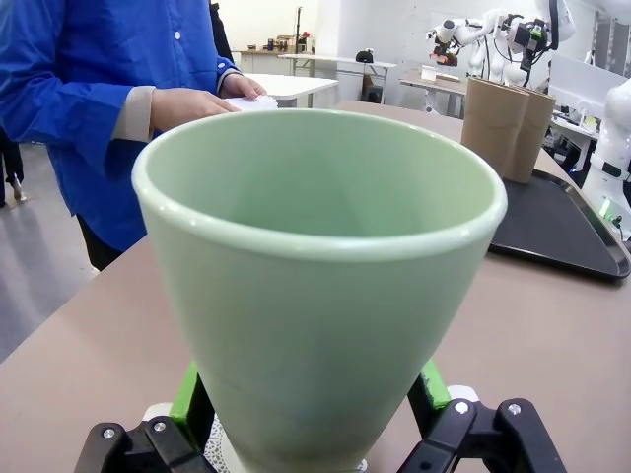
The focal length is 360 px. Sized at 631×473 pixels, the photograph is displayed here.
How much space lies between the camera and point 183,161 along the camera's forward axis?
9.2cm

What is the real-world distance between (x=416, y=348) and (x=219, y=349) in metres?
0.039

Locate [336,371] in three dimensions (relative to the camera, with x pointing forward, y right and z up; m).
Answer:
(0.064, 0.004, -0.025)

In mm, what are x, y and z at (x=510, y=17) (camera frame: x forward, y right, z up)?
(725, 527, 599)

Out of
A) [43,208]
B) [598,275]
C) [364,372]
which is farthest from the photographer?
[43,208]

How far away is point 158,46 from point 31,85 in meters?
0.203

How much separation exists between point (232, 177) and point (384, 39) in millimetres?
5303

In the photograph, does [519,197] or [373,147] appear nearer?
[373,147]

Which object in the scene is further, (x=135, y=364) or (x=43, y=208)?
(x=43, y=208)

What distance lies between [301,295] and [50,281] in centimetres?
201.5

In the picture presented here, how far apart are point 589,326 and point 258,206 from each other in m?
0.316

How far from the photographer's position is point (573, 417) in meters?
0.177

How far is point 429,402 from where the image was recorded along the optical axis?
0.336 ft

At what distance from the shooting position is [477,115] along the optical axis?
1.304ft

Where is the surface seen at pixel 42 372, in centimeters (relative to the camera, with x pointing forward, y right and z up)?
(18.0, -18.5, -9.1)

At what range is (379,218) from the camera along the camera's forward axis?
0.395ft

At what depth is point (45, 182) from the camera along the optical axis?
99.23 inches

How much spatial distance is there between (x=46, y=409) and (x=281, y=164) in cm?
20.8

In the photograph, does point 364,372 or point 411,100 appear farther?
point 411,100

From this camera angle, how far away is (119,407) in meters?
0.174

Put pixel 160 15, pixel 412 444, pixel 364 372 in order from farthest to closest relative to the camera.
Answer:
pixel 160 15 > pixel 412 444 > pixel 364 372

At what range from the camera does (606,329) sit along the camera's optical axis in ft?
0.814

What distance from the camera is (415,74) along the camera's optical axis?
2.389 metres
